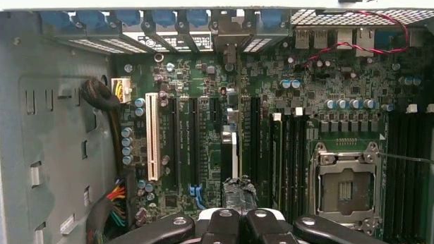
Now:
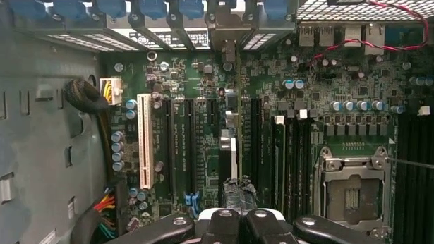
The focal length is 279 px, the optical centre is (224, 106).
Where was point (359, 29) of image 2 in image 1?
[350, 33]
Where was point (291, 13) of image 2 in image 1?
[285, 21]
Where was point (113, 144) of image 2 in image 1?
[123, 140]
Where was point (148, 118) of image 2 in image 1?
[155, 115]
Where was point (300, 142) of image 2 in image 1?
[297, 138]
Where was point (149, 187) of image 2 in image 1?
[156, 179]
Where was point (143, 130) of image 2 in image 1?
[151, 126]
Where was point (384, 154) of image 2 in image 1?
[375, 149]
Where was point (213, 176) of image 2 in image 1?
[215, 169]
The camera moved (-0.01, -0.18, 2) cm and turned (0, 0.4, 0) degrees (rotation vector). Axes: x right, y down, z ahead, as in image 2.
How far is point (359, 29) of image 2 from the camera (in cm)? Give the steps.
Same point in image 1: (350, 33)
Lens distortion: small
Without the rotation = (350, 33) rotated by (0, -0.4, 0) degrees = (348, 33)
Shift in x = 348 - 359 = -11 px
Pixels from centre = 348 - 224 = 124 px
Depth = (focal length * move right - pixels from centre * move ahead) / shift = (279 * (-0.01) - 124 * 2) / (-11) = (-2.79 - 248) / (-11) = -250.79 / (-11) = 22.8 cm
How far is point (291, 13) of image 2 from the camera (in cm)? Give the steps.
Same point in image 1: (285, 21)
Lens distortion: small
Without the rotation = (285, 21) rotated by (0, -0.4, 0) degrees = (283, 21)
Shift in x = 283 - 291 = -8 px, too small to triangulate
Estimated depth: about 14.8 cm
